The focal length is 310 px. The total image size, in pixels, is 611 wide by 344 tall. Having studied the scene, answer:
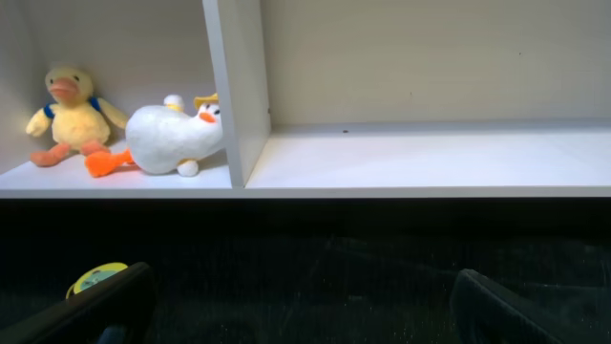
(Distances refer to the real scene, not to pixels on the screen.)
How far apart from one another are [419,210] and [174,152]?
0.967ft

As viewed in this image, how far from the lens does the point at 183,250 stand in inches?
13.72

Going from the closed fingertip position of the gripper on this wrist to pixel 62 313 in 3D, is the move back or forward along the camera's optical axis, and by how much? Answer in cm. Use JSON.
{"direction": "back", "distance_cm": 3.5}

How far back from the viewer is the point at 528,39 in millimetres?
431

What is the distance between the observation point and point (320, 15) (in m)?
0.432

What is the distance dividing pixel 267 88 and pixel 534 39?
0.384 metres

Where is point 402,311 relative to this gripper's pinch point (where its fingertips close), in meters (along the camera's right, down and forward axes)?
(0.084, 0.089, 0.173)

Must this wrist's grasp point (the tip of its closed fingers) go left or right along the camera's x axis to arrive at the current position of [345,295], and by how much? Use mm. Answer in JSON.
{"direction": "right", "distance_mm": 36}

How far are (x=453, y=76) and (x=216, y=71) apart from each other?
348 mm

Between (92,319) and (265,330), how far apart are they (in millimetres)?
217

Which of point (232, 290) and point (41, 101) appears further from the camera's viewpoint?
point (41, 101)

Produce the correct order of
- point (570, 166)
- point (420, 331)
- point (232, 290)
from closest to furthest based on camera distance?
point (420, 331)
point (232, 290)
point (570, 166)

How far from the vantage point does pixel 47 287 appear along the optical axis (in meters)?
0.313

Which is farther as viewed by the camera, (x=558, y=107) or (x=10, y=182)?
(x=558, y=107)

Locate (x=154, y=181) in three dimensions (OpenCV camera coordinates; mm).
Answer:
(-176, 7, 361)

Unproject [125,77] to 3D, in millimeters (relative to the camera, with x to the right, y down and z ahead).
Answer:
(-273, -148, 469)

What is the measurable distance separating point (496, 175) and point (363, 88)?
0.224m

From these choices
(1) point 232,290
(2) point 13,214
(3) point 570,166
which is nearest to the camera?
(1) point 232,290

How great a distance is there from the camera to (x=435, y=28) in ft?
1.414

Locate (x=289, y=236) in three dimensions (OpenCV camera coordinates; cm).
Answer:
(-1.8, 7.0, 35.8)

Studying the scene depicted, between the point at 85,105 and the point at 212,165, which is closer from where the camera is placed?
the point at 212,165

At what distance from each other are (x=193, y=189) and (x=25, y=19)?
1.211 feet

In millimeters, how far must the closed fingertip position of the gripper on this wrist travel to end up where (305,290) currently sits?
214

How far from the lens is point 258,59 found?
0.412m

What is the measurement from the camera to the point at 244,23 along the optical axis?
1.176 feet

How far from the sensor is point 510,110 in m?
0.475

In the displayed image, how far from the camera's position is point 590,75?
17.56 inches
